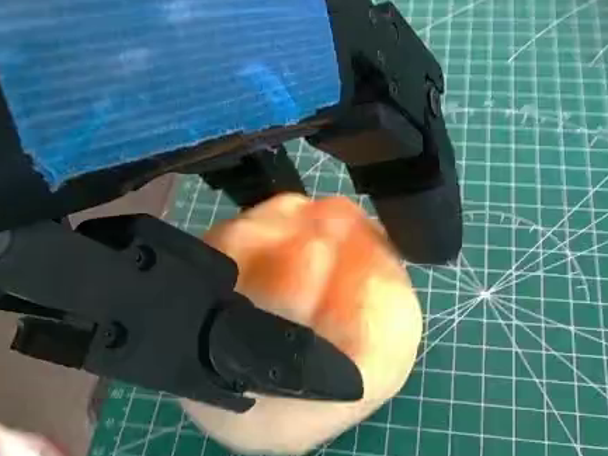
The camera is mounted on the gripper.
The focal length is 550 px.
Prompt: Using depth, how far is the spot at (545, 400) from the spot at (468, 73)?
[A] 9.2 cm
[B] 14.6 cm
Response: B

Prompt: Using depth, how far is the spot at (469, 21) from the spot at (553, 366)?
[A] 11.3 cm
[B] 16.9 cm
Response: B

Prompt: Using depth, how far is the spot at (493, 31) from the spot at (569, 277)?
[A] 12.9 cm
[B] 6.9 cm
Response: A

